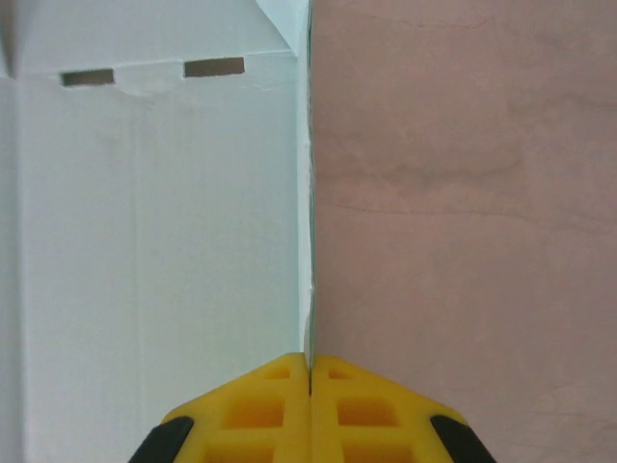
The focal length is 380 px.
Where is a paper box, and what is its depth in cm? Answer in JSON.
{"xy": [164, 151], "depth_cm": 13.7}
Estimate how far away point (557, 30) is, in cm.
15.6
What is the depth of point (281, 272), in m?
0.14
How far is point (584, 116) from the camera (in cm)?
15.8
